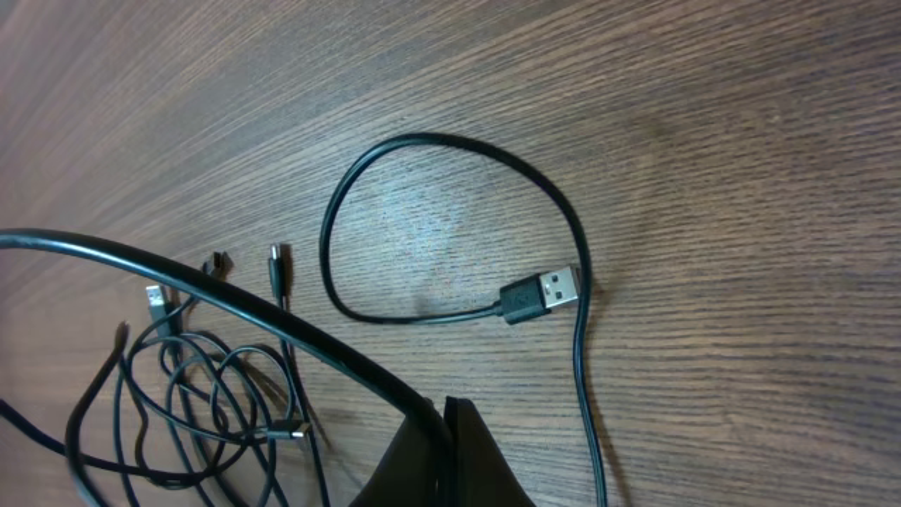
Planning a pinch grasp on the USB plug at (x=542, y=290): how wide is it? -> 1.3 centimeters
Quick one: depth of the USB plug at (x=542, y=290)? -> 16.3 centimeters
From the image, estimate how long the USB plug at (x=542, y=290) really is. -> 3.0 centimeters
